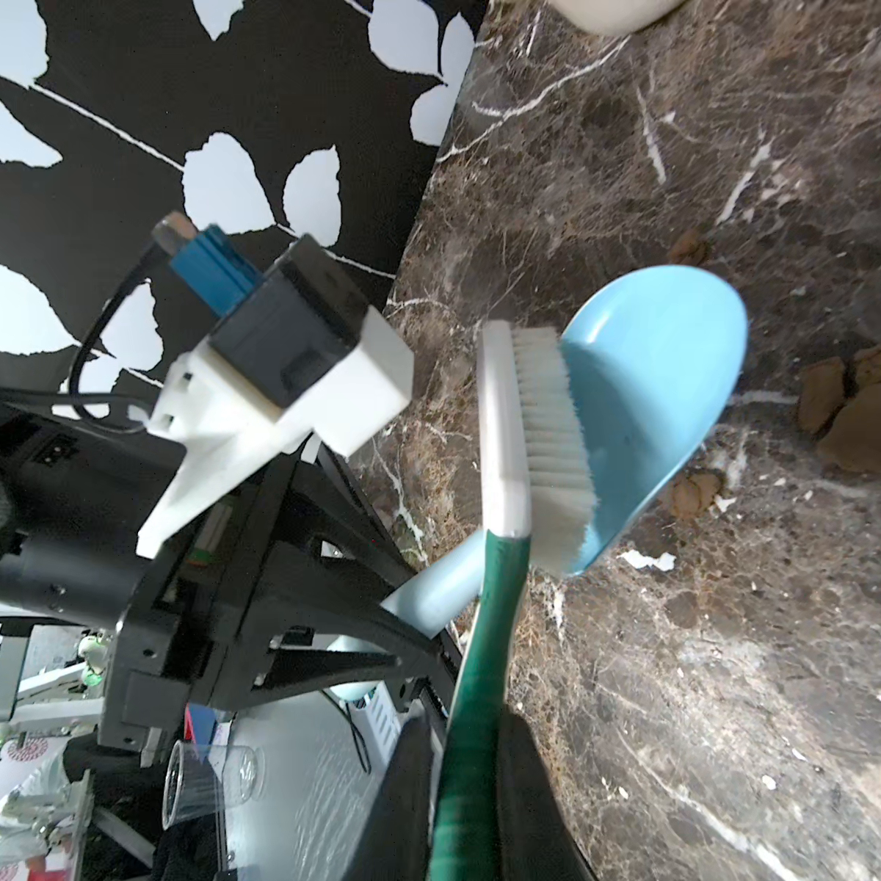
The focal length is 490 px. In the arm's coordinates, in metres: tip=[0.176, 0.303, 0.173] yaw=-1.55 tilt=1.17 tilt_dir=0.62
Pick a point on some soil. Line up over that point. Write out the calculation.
Soil: at (860, 411)
Going straight down, the gripper lands at: (817, 710)
Gap right in the picture ≈ 0.042 m
Gap up in the picture ≈ 0.097 m
Picture right, in the arm's axes = (cos(yaw), sin(yaw)) = (cos(-1.55), sin(-1.55)) = (0.021, -1.000)
Picture up, in the arm's axes = (-sin(yaw), cos(yaw)) = (1.000, 0.021)
Move = gap right · picture right + gap up · picture up = 0.042 · (0.021, -1.000) + 0.097 · (1.000, 0.021) = (0.098, -0.040) m
Goal = tip + move = (0.176, 0.303) + (0.098, -0.040) = (0.274, 0.263) m
Length of the move = √(0.098² + (-0.040)²) = 0.106 m
Already lined up (within 0.02 m)? 0.106 ≥ 0.02, so no
